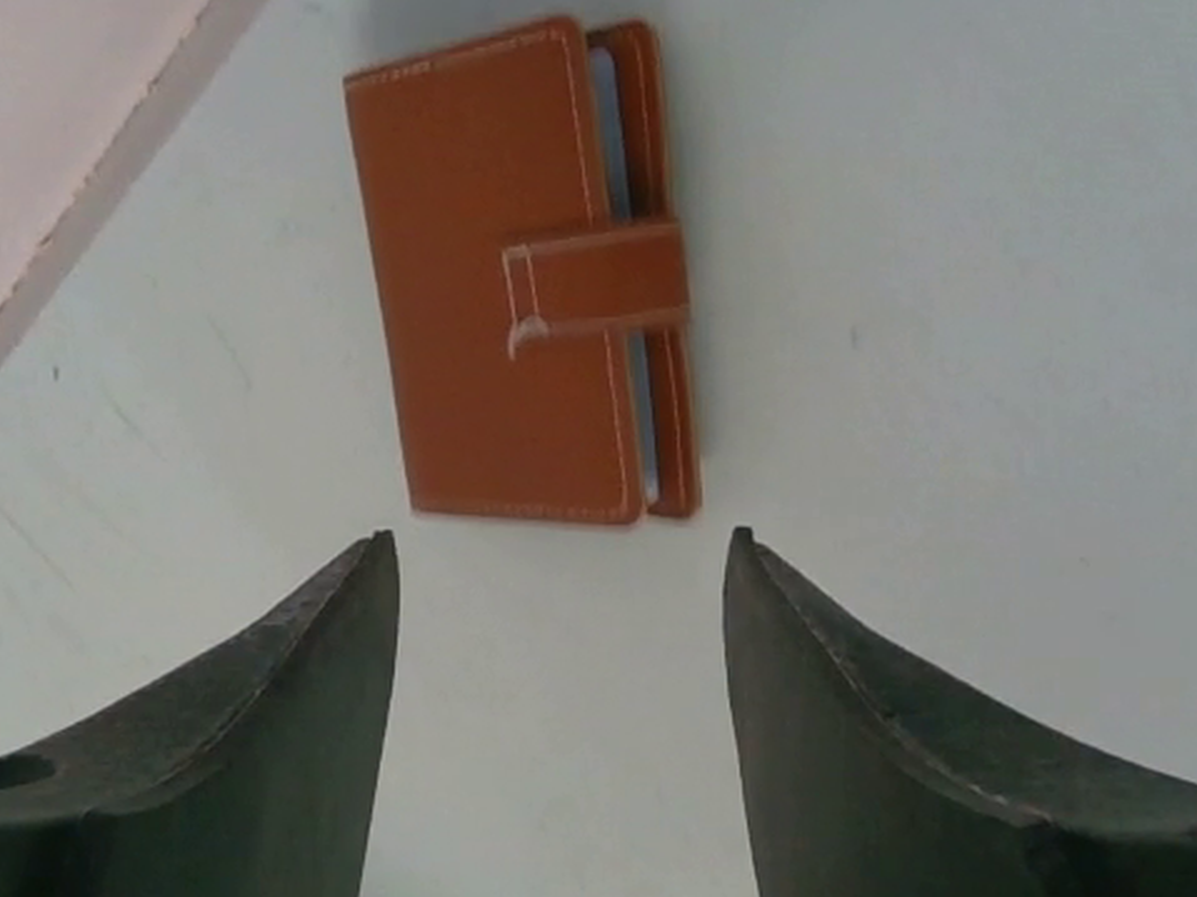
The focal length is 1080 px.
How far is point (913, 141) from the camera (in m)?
0.203
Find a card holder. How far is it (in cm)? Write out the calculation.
Position in the image: (526, 281)
Opposite edges: (496, 33), (561, 521)
Apparent span = sqrt((561 - 496)^2 + (521 - 33)^2) = 492 px
Real span: about 10.4 cm
Depth = focal length * real span / apparent span = 1080 * 10.4 / 492 = 22.8 cm
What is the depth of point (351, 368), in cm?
28.6
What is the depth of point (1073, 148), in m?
0.190
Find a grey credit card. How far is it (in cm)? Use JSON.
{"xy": [600, 56], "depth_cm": 22.0}
